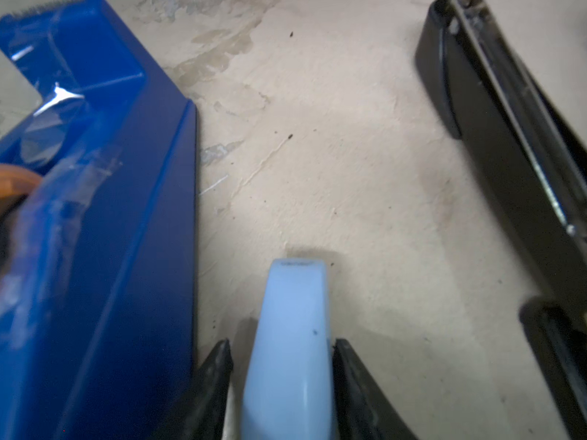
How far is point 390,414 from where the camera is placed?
0.208 ft

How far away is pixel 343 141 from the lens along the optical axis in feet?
0.439

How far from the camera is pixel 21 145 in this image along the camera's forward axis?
8.4cm

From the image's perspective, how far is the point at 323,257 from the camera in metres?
0.114

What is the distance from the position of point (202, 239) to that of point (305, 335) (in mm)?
74

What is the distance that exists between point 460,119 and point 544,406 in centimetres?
10.8

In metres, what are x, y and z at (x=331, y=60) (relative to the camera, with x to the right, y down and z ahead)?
(0.023, -0.093, 0.155)

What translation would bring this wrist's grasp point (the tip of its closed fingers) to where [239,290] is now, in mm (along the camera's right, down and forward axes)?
(-19, -19, 18)

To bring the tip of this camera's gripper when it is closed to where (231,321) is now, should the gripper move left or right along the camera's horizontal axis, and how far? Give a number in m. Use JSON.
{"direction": "left", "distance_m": 0.022}

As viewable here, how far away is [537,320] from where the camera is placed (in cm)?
9.4

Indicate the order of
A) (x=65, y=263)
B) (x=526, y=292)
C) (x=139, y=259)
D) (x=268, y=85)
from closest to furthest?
(x=65, y=263)
(x=139, y=259)
(x=526, y=292)
(x=268, y=85)

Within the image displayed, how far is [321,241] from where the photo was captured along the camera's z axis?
11.7 centimetres

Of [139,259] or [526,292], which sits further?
[526,292]

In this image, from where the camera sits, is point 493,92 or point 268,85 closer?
point 493,92

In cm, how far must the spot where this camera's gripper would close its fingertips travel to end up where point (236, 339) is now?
2.2

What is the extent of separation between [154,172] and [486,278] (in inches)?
5.47

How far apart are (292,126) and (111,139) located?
0.293ft

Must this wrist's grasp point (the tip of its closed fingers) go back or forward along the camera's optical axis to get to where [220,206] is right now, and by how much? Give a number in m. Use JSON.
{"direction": "forward", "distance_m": 0.033}

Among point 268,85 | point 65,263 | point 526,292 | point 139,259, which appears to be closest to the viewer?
point 65,263

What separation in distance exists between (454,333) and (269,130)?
0.124 metres

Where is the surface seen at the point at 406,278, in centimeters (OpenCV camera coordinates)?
(4.7, 2.3, 10.8)

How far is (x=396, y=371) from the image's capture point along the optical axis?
9.7cm

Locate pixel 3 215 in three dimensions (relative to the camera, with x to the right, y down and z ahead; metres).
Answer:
(-0.072, -0.001, 0.058)

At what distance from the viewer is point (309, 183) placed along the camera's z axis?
127mm

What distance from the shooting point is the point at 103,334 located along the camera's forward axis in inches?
2.38

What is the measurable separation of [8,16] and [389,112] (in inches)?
6.58

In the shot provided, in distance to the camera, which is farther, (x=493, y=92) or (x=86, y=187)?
(x=493, y=92)
